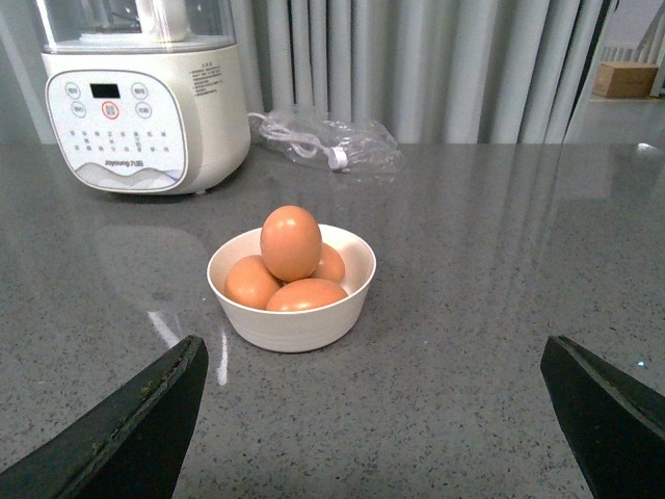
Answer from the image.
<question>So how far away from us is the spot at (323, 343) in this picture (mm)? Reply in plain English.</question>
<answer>The range from the camera to the spot at (323, 343) is 275 millimeters.</answer>
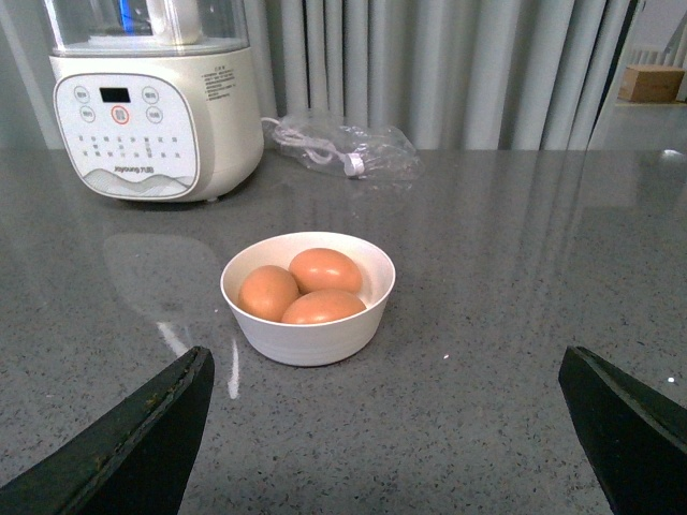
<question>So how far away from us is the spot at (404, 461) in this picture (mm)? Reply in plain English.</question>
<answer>The range from the camera to the spot at (404, 461) is 220 millimeters.</answer>
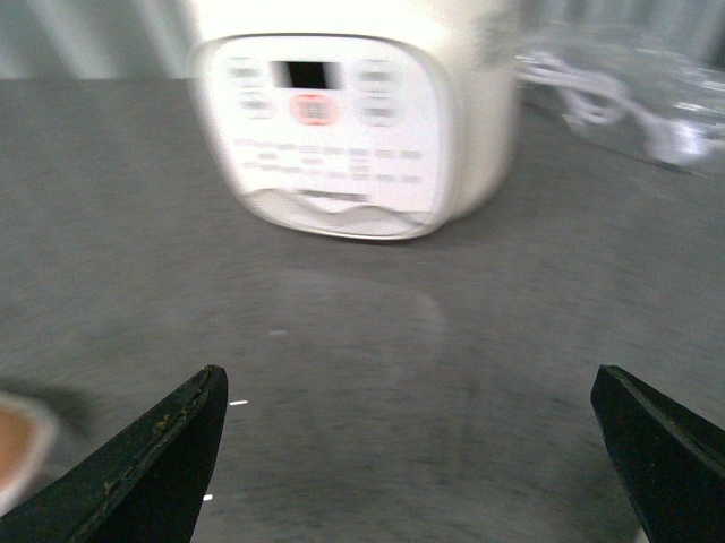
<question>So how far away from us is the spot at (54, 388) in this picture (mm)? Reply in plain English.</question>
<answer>The range from the camera to the spot at (54, 388) is 281 millimeters.</answer>
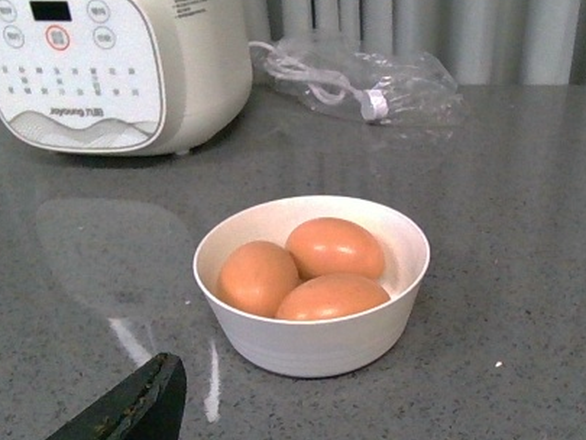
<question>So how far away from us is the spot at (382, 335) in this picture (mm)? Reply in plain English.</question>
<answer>The range from the camera to the spot at (382, 335) is 265 millimeters.</answer>
